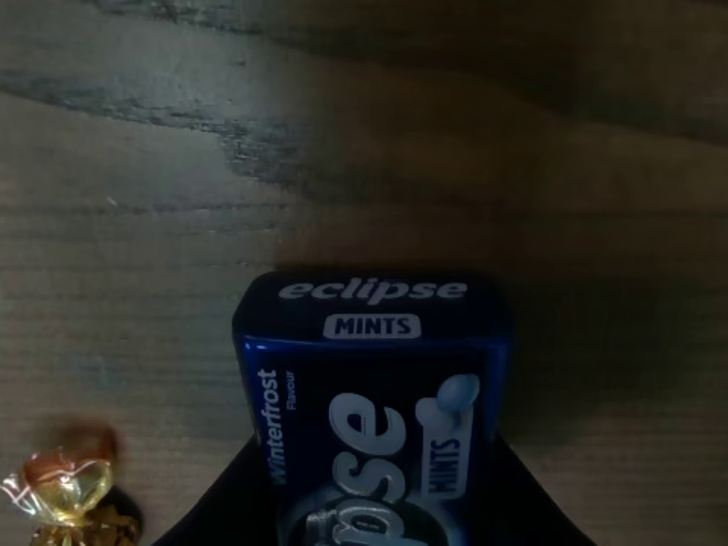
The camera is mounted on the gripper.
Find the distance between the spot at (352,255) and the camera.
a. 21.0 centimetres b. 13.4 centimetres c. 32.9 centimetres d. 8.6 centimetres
d.
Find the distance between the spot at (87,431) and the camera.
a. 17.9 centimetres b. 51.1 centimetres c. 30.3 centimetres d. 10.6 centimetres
d.
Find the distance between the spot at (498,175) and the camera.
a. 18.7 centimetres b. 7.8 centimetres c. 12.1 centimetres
b.
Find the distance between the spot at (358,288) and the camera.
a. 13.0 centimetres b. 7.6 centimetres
b.
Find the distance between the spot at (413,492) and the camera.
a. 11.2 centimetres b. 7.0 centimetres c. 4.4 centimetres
b.
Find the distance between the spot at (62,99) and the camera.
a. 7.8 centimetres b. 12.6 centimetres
a.
